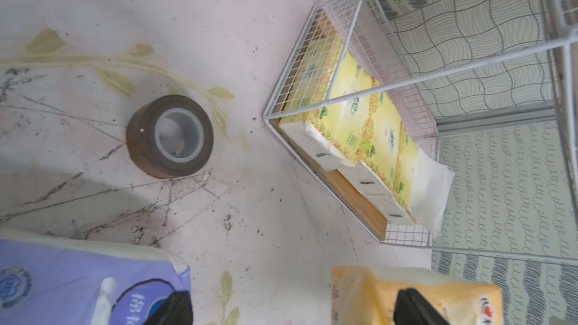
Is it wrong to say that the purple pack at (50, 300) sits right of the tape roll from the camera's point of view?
yes

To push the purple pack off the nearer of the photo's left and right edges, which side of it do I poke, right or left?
right

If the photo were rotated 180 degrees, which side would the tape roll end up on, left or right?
right

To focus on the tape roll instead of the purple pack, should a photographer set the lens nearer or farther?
farther

